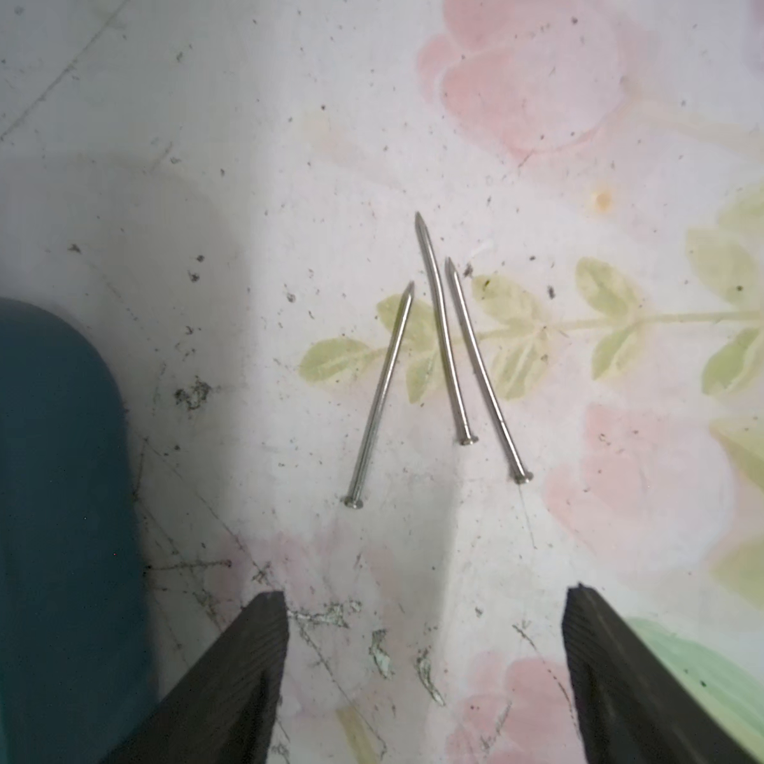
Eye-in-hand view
Is the nail near 520,473 at a distance of less than 3 cm from the tips of the gripper fingers? Yes or no? No.
